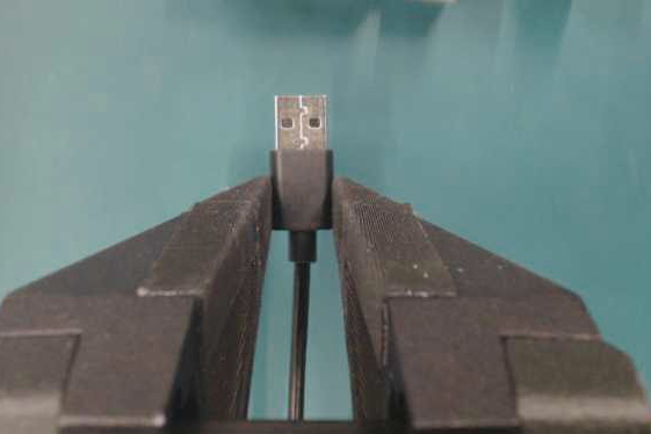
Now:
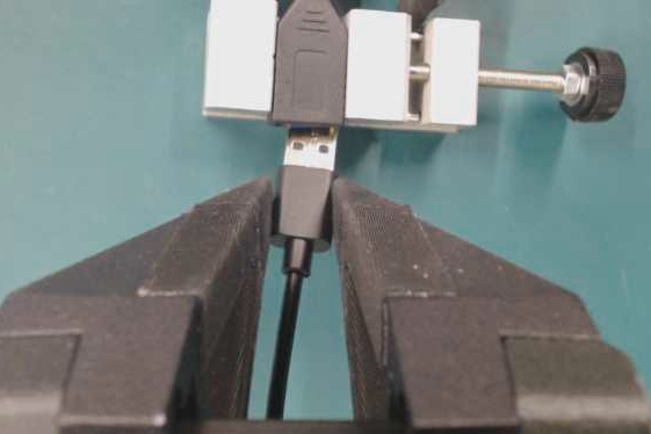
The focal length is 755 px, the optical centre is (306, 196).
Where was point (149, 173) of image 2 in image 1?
[141, 34]
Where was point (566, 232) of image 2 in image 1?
[565, 109]
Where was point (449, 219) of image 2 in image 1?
[446, 92]
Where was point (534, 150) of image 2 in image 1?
[535, 24]
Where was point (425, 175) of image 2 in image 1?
[422, 46]
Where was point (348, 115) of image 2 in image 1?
out of view
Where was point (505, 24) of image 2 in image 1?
out of view
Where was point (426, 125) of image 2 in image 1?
out of view
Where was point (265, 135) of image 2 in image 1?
out of view
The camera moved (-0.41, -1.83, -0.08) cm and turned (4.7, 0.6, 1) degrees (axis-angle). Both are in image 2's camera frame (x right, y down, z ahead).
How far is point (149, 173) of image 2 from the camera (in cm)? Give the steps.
In image 1: (141, 34)
Lens distortion: small
With the camera's turn undone = (141, 34) rotated by (-4.7, -0.6, -1) degrees = (133, 100)
Shift in y = 100 - 173 = -73 px
Pixels from centre = 100 - 196 = -96 px
Depth = (focal length × move down - pixels from centre × move ahead) / shift = (755 × (-1.83) - (-96) × (-0.08)) / (-73) = (-1381.65 - 7.68) / (-73) = -1389.33 / (-73) = 19.0 cm
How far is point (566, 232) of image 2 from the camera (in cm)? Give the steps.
In image 1: (565, 109)
Lens distortion: small
With the camera's turn undone = (565, 109) rotated by (-4.7, -0.6, -1) degrees = (554, 167)
Shift in y = 167 - 232 = -65 px
Pixels from centre = 167 - 196 = -29 px
Depth = (focal length × move down - pixels from centre × move ahead) / shift = (755 × (-1.83) - (-29) × (-0.08)) / (-65) = (-1381.65 - 2.32) / (-65) = -1383.97 / (-65) = 21.3 cm
